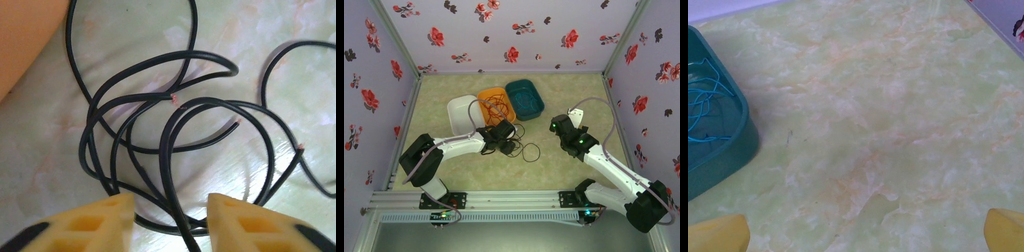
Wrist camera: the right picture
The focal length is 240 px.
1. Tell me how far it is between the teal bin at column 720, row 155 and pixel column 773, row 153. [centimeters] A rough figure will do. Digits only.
7
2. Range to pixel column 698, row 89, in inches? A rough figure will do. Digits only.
14
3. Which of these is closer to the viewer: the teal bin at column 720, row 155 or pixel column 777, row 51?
teal bin at column 720, row 155
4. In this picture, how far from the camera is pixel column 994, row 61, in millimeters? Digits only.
353
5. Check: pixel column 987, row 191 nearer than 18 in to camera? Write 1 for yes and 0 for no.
1
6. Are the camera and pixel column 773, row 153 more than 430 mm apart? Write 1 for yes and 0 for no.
0
